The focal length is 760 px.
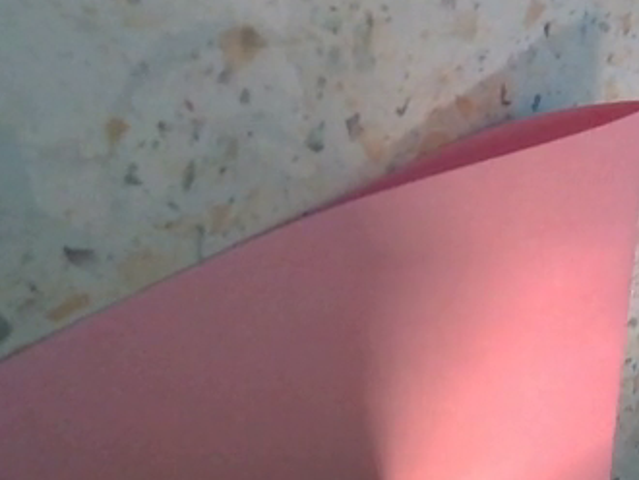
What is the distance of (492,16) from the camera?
0.248 feet

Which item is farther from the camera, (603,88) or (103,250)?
(603,88)

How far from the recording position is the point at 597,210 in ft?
0.301

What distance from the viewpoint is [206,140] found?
0.062m

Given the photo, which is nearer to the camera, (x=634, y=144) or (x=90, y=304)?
(x=90, y=304)

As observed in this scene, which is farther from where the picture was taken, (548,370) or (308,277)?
(548,370)

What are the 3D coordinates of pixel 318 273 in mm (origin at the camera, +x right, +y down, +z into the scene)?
(0, 3, 71)

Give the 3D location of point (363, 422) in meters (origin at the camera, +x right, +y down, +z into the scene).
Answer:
(0.005, 0.020, 0.081)

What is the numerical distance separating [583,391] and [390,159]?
0.177ft

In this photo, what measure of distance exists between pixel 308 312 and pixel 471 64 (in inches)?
1.17

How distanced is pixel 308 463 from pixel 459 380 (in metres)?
0.021

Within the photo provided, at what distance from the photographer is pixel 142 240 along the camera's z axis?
0.061m

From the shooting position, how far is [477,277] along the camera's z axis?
8.3 cm

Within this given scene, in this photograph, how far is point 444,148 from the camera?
0.255 feet

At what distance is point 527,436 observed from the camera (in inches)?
4.00

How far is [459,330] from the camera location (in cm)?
8.5

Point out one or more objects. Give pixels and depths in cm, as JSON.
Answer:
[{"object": "paper", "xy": [326, 382], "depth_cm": 7.6}]
